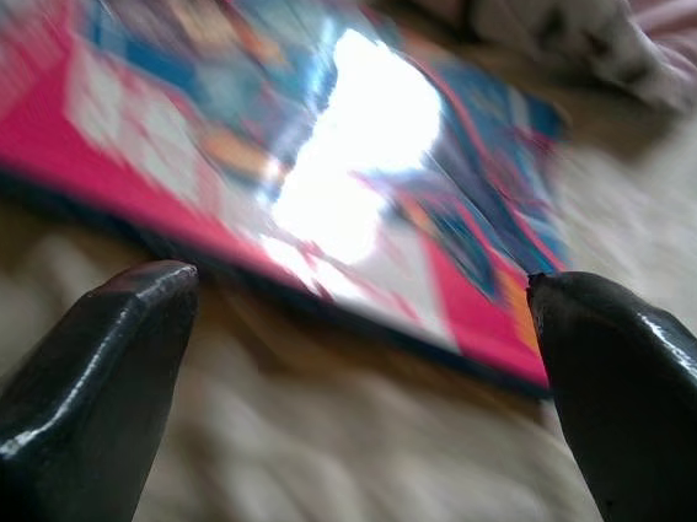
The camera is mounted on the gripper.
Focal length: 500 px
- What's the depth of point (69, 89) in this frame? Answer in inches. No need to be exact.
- 5 inches.
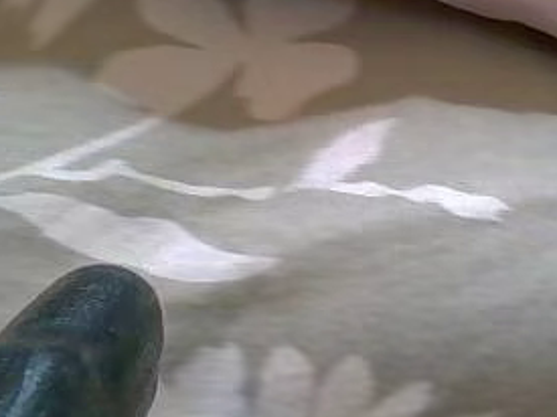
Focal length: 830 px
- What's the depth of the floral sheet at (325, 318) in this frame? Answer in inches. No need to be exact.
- 6 inches.
